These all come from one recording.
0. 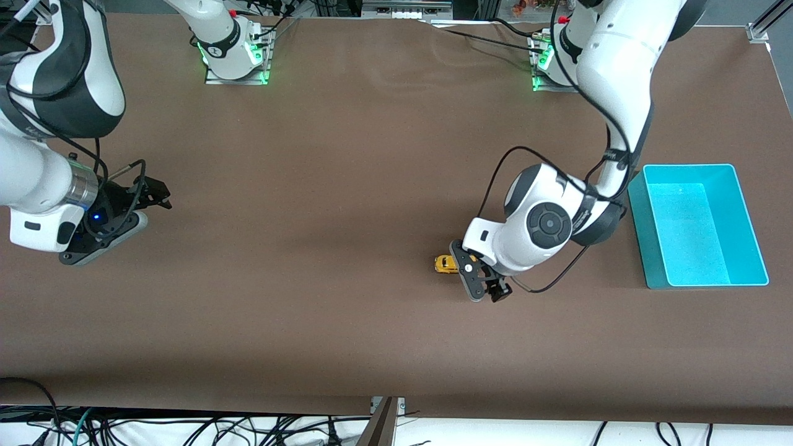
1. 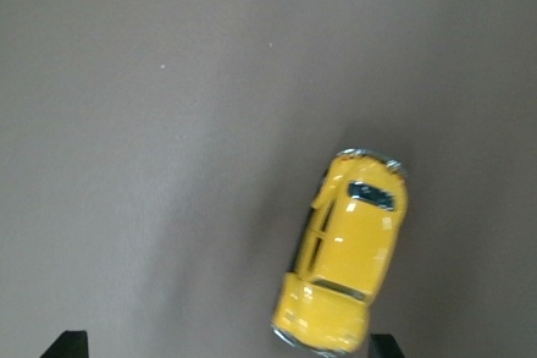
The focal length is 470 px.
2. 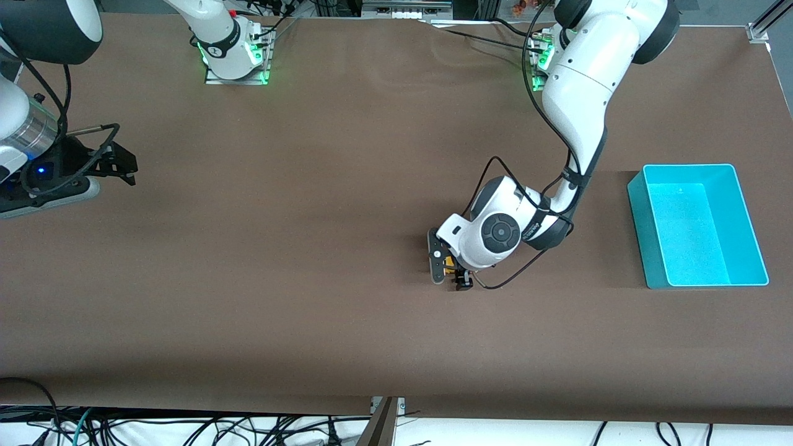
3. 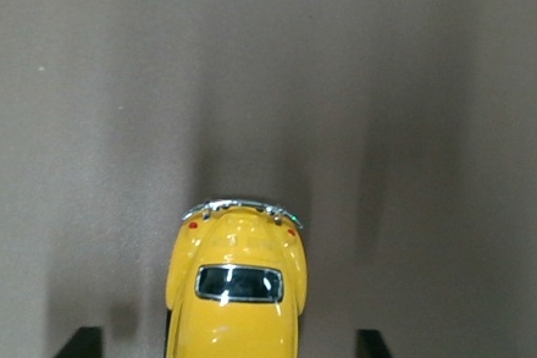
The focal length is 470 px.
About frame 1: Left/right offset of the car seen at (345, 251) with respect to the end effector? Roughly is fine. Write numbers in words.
Right five centimetres
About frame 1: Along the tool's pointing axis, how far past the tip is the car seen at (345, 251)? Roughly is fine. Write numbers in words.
Seven centimetres
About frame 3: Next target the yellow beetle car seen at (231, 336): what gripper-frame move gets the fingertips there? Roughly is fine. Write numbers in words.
Right zero centimetres; up two centimetres; back three centimetres
